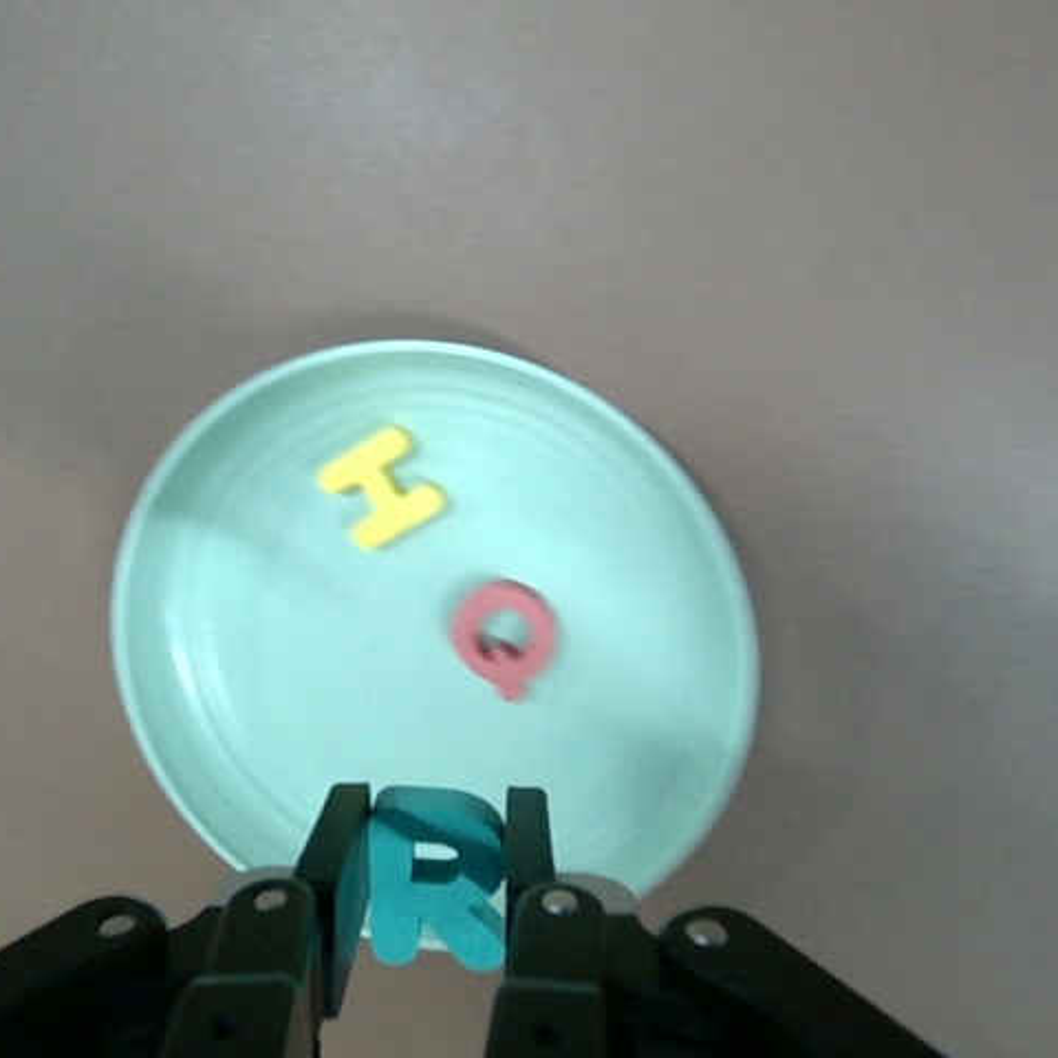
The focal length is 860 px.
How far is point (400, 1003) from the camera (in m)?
0.327
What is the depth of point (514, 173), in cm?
24.8
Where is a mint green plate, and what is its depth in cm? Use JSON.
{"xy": [289, 666], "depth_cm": 29.2}
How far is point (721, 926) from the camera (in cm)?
10.9
